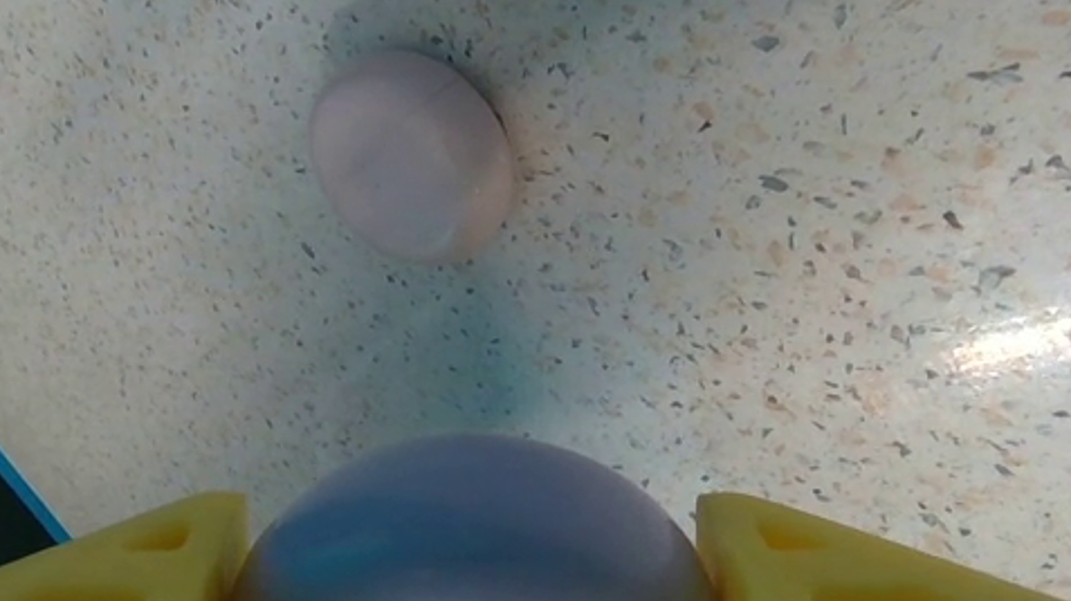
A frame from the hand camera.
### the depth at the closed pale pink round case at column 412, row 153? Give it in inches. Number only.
7.1

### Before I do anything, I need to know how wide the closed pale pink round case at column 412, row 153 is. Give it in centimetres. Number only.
4.6

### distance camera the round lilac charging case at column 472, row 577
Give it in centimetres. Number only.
7.5

